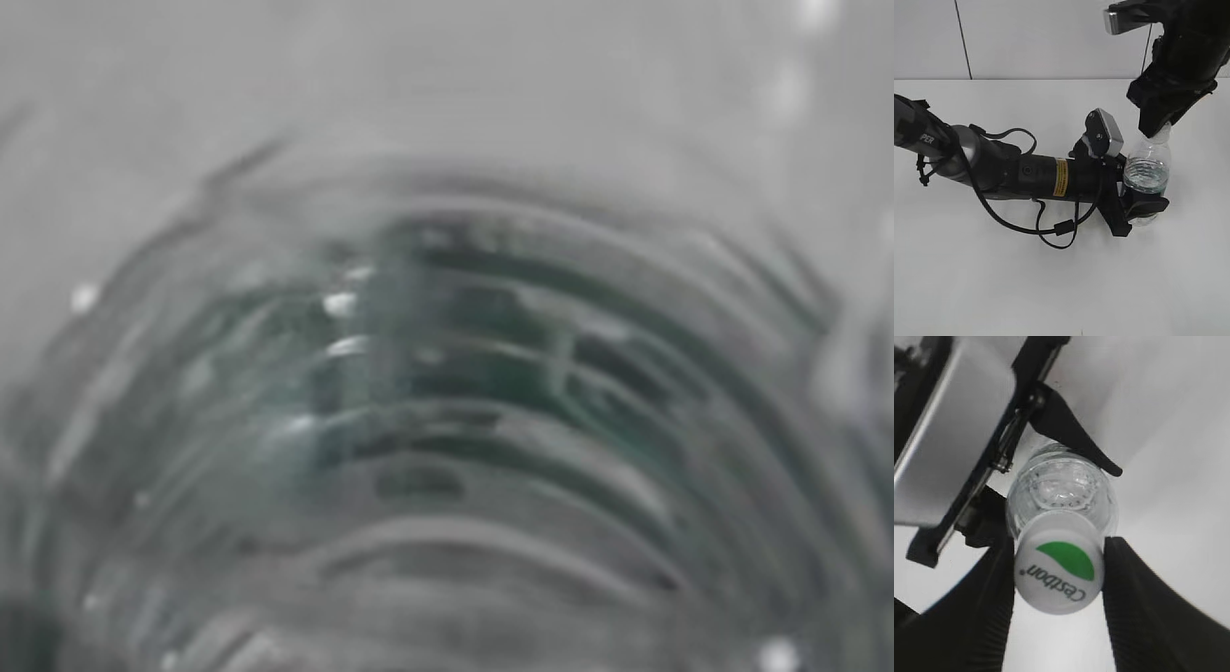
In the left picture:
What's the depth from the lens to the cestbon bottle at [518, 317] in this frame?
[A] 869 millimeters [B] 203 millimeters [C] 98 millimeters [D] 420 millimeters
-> [B]
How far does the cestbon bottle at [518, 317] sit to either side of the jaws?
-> Right: 13 millimeters.
